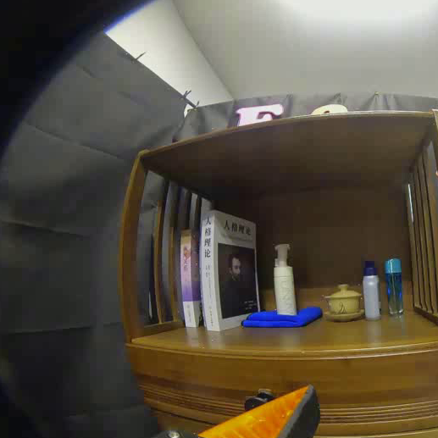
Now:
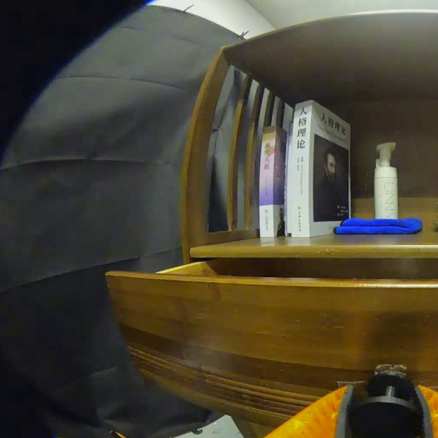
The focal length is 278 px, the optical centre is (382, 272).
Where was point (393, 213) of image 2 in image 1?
[290, 307]
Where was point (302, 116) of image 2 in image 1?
[208, 226]
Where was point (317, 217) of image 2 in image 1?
[225, 314]
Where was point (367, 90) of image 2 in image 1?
[269, 187]
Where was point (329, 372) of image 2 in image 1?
hidden
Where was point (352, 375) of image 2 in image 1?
out of view
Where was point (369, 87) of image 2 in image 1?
[270, 185]
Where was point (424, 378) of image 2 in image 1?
out of view
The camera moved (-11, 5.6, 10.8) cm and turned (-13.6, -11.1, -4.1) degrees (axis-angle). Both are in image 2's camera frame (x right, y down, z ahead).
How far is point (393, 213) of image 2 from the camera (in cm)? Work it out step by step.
In image 1: (290, 307)
Lens distortion: too large to triangulate
Depth by eye ≈ 51.3 cm
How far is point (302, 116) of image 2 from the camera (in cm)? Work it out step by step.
In image 1: (208, 226)
Lens distortion: too large to triangulate
Depth by eye ≈ 38.2 cm
